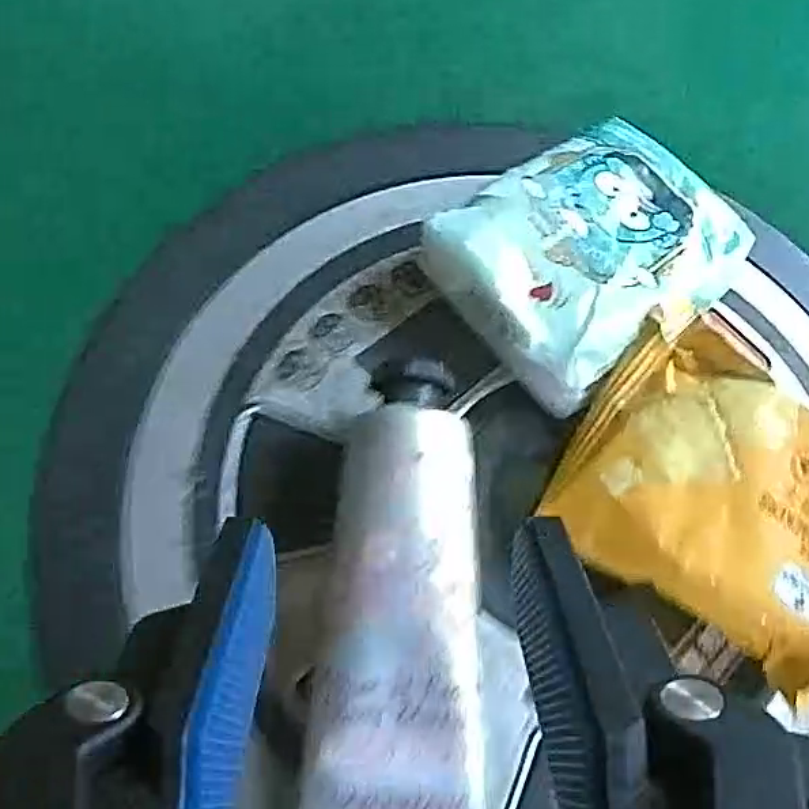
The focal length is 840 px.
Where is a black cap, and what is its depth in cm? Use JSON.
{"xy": [408, 380], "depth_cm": 18.6}
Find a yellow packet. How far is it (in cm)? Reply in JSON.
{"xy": [703, 484], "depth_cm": 15.9}
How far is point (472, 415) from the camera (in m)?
0.189
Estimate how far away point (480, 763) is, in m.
0.143
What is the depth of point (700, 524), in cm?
15.5
